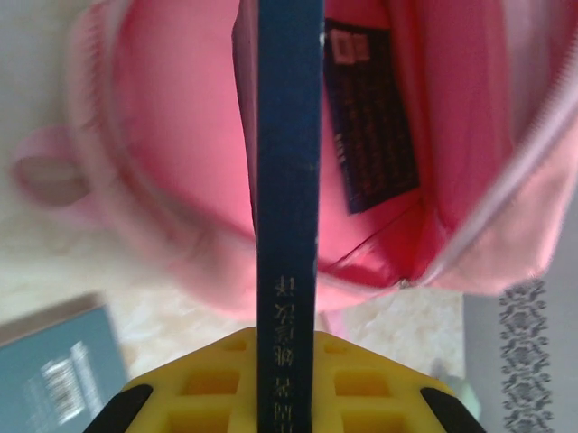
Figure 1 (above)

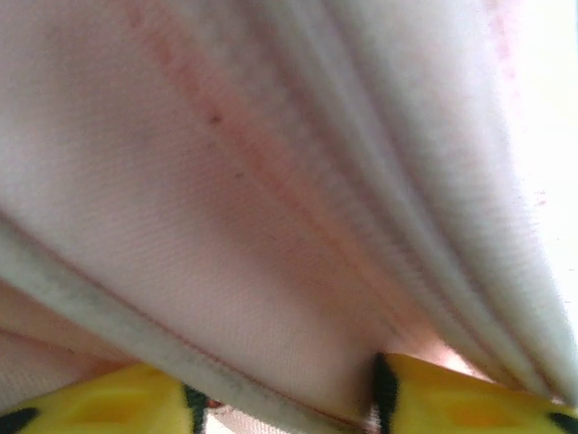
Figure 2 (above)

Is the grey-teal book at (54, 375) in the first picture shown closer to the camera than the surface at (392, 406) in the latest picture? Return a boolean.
False
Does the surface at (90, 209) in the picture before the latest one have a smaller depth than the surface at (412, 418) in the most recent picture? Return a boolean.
False
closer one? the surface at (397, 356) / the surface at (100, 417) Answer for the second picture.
surface at (100, 417)
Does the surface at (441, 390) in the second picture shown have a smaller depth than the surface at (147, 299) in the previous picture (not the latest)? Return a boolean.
True
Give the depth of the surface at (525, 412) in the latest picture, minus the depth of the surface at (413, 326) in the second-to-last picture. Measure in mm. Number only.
-422
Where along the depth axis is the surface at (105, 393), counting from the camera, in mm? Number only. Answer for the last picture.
69
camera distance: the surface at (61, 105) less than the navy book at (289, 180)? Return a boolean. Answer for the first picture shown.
False
